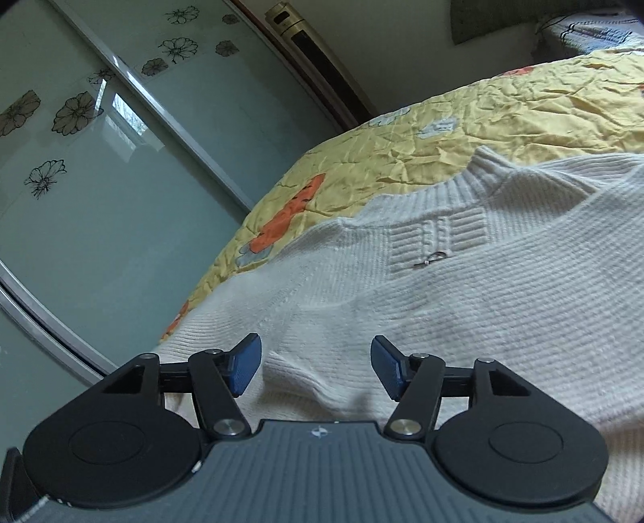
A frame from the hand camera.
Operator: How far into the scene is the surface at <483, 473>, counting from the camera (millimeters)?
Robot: Roughly 38 mm.
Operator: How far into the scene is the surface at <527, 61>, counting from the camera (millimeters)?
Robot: Roughly 792 mm.
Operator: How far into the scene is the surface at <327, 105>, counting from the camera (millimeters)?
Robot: Roughly 1406 mm.
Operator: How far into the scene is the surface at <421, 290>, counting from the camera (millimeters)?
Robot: Roughly 210 mm.
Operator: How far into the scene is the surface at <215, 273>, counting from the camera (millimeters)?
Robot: Roughly 524 mm.
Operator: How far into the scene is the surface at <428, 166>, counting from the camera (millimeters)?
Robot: Roughly 333 mm.
